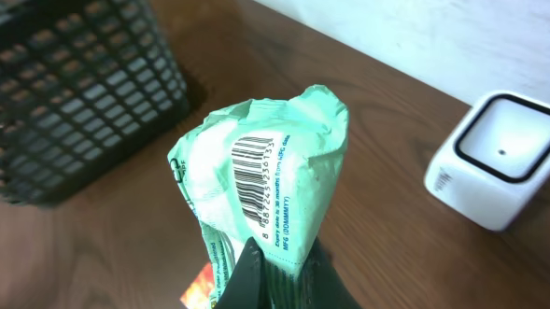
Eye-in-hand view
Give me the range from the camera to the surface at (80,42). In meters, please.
0.385 meters
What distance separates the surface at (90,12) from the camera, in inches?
14.5 inches
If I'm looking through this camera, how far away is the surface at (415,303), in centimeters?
30.7 centimeters
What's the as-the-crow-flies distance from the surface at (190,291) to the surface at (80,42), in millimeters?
341 millimeters
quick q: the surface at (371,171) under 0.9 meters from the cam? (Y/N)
Y
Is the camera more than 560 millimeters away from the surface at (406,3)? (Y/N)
N
